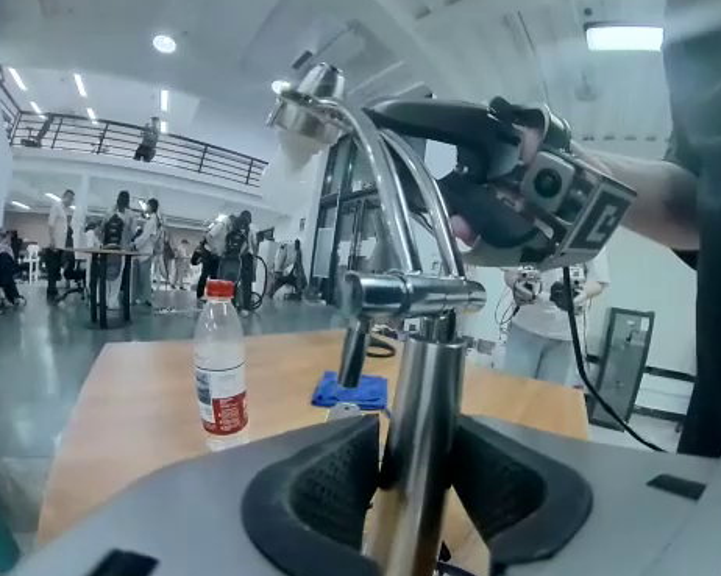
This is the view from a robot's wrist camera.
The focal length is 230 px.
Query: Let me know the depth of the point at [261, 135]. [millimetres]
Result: Roughly 5062 millimetres
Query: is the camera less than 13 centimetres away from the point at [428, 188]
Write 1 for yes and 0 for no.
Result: 1
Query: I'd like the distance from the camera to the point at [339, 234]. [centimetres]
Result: Roughly 507.9 centimetres
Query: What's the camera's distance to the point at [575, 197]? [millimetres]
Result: Roughly 98 millimetres
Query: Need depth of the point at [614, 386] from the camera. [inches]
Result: Roughly 50.9 inches
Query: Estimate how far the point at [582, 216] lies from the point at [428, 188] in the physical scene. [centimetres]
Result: Roughly 10.4 centimetres
